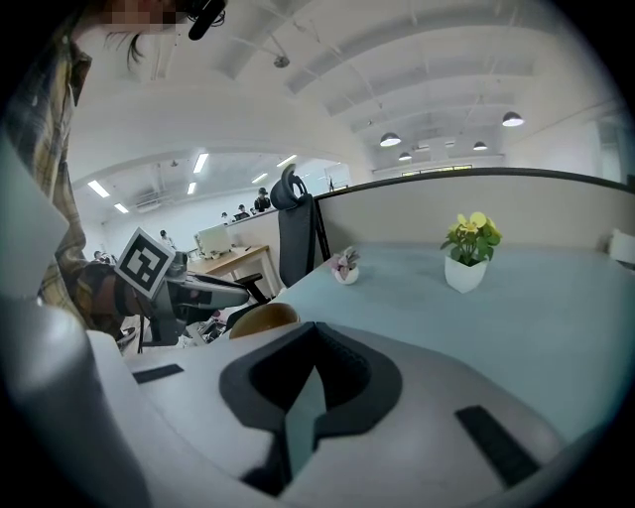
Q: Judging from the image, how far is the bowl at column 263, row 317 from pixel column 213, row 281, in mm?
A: About 115mm.
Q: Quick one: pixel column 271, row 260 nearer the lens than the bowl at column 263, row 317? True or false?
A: false
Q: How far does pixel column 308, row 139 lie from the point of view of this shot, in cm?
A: It's about 313.8cm away.
